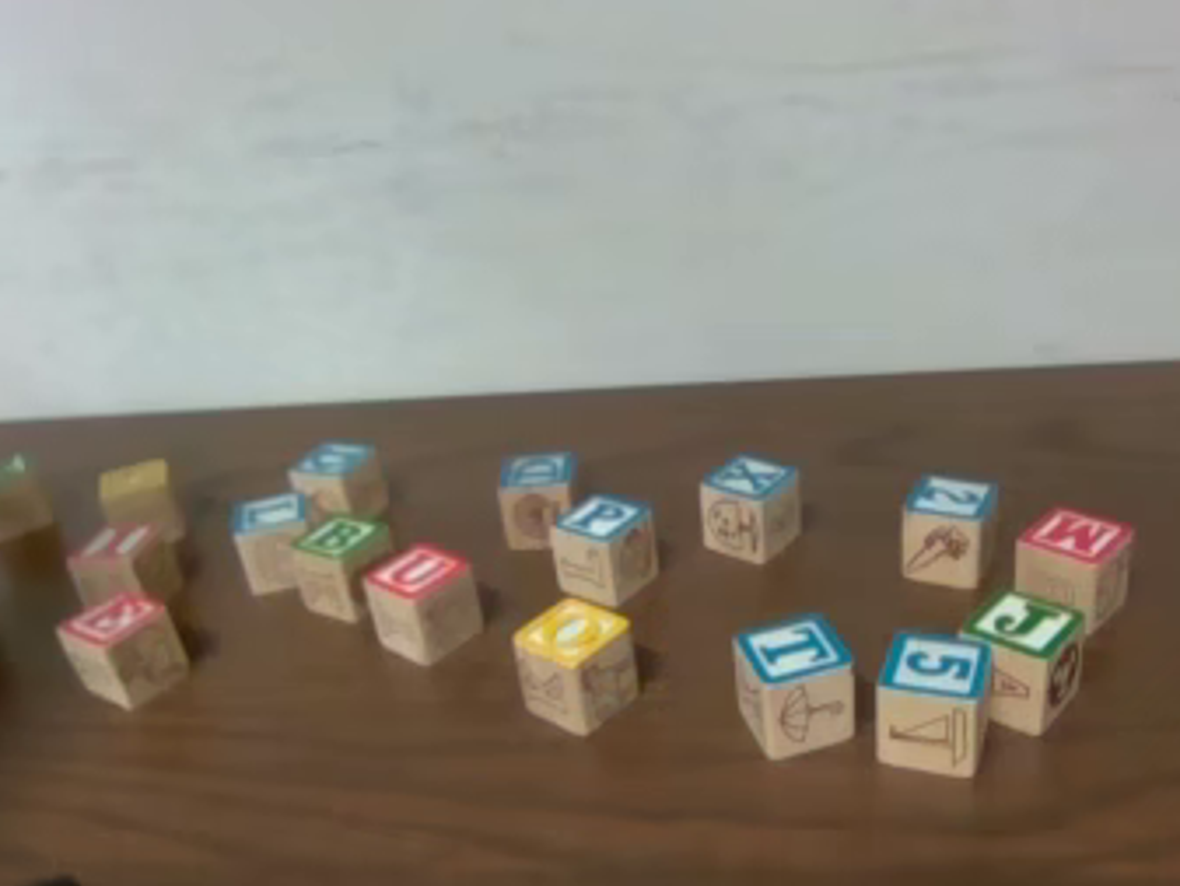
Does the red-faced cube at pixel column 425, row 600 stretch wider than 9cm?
no

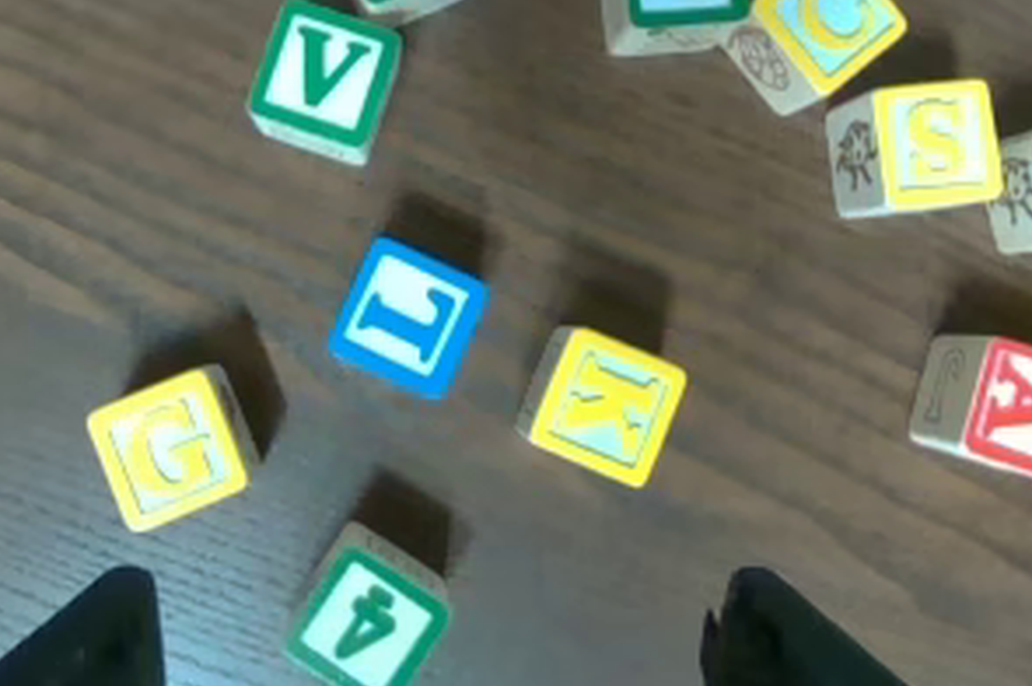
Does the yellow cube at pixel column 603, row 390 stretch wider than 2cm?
yes

